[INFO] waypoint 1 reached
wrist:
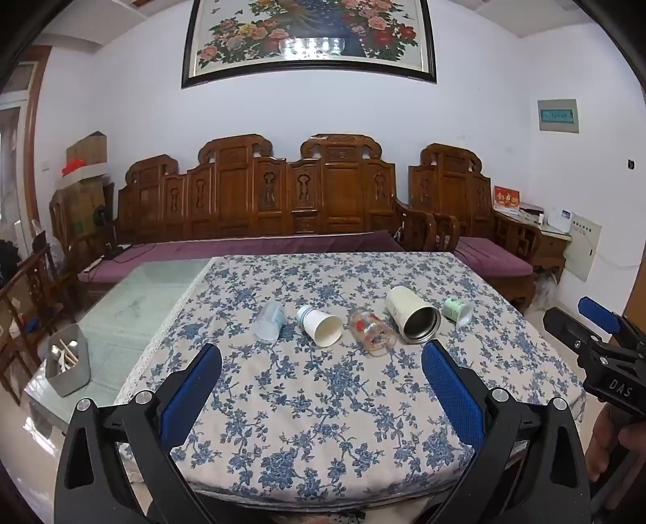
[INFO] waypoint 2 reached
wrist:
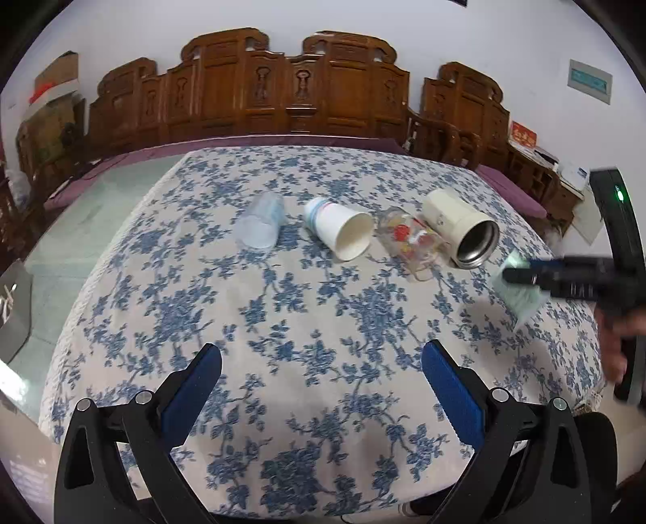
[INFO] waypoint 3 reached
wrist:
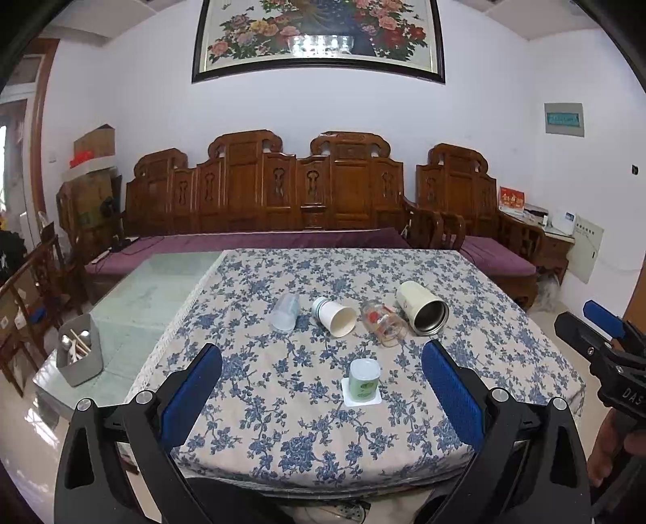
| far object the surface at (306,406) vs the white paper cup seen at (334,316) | white paper cup seen at (334,316) |
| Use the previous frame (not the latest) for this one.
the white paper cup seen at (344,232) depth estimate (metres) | 0.31 |
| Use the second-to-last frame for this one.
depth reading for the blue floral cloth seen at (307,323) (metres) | 0.26 |
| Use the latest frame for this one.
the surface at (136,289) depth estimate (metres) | 0.67 |
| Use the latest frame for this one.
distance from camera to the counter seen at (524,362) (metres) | 0.39 |
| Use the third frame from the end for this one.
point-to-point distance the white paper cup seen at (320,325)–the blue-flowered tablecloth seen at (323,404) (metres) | 0.15 |
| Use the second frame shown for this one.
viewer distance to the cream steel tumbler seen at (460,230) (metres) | 0.31 |
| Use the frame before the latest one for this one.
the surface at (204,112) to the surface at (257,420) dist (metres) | 1.48 |
